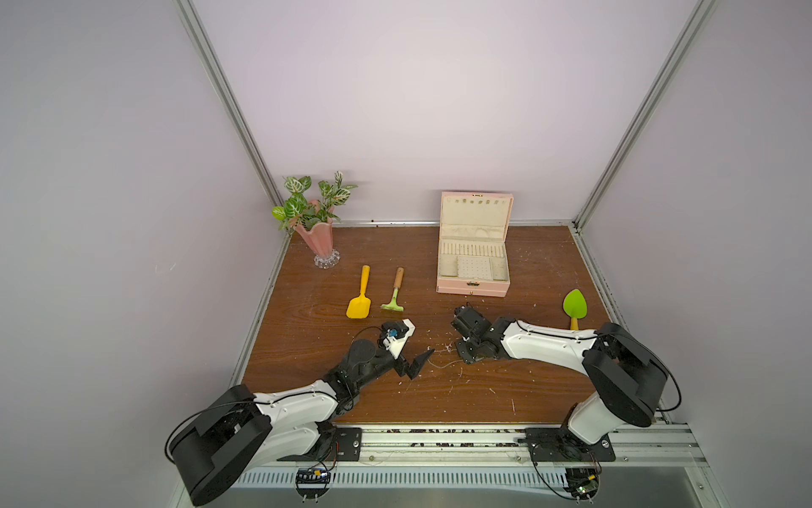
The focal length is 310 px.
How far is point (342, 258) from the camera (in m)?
1.138
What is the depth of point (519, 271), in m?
1.092
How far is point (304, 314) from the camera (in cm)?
99.3
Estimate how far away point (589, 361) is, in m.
0.459
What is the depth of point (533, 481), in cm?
70.7
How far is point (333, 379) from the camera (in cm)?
66.1
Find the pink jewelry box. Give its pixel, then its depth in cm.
(474, 256), 104.9 cm
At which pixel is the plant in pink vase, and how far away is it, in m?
(314, 219), 0.966 m
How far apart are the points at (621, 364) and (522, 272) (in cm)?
61.0
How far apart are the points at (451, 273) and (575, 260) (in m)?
0.487
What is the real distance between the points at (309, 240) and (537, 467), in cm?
87.3
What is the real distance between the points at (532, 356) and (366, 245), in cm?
75.4
